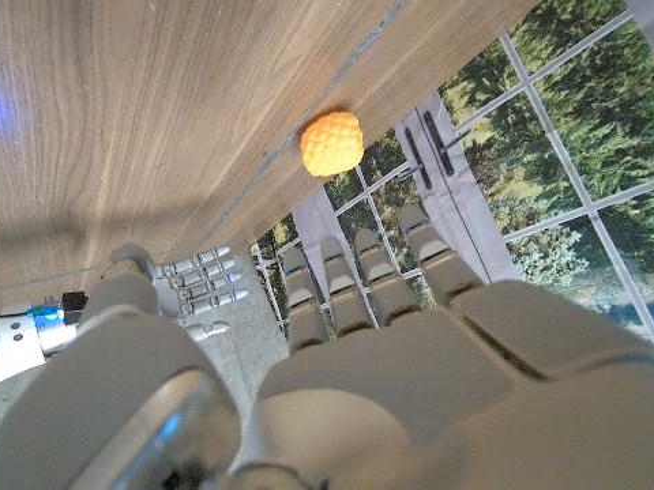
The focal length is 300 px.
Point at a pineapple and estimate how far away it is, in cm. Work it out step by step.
Position in the image: (330, 143)
Endpoints: (302, 154), (363, 133)
Apparent span = √((363 − 302)² + (154 − 133)²) = 65 px
Real span ≈ 9.5 cm
Distance = focal length × real span / apparent span = 300 × 9.5 / 65 = 43.8 cm
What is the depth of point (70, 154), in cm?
33.0
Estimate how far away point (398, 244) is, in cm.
66.5
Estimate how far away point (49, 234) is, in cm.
46.0
